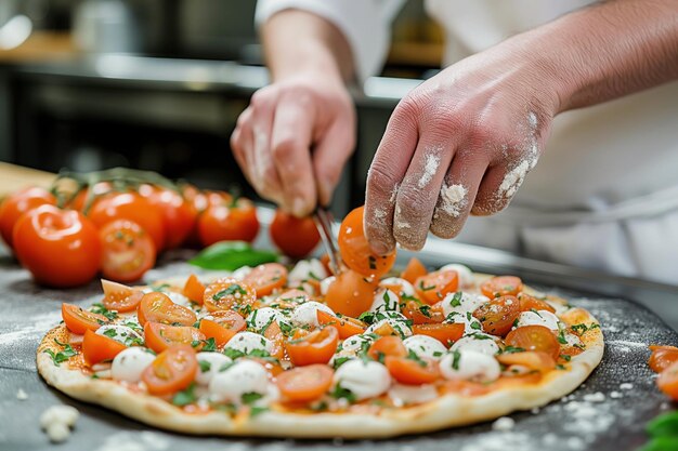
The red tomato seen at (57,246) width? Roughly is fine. About 59 millimetres
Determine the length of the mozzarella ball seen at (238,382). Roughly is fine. About 30 millimetres
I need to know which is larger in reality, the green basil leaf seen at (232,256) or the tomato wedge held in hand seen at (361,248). The green basil leaf
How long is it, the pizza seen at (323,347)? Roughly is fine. About 290 millimetres
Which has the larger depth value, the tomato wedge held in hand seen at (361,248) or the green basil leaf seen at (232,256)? The green basil leaf
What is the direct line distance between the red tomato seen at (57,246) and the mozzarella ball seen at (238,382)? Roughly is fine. About 241 millimetres
